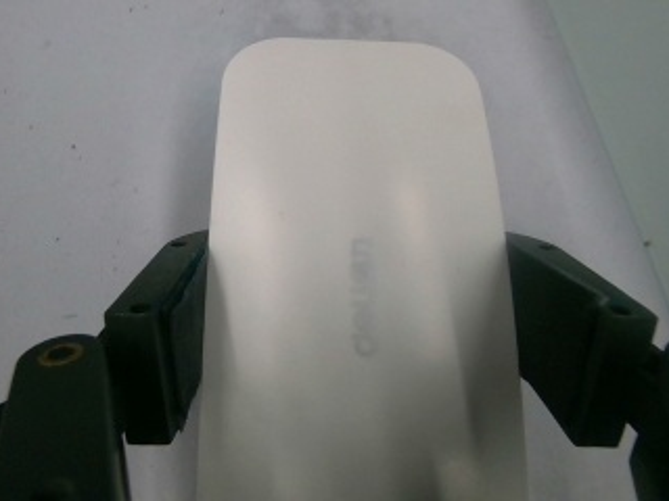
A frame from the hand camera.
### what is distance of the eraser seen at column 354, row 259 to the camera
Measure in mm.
The camera sees the eraser seen at column 354, row 259 at a depth of 90 mm.

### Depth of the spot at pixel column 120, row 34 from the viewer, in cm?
The spot at pixel column 120, row 34 is at a depth of 14.3 cm.

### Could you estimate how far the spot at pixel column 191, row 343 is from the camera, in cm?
Measured from the camera, the spot at pixel column 191, row 343 is 7.8 cm away.

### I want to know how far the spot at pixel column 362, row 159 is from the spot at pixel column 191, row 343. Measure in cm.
From the spot at pixel column 362, row 159 to the spot at pixel column 191, row 343 it is 4.9 cm.

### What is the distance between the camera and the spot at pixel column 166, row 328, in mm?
The spot at pixel column 166, row 328 sits 68 mm from the camera.

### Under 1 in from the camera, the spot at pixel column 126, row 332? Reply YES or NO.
NO.

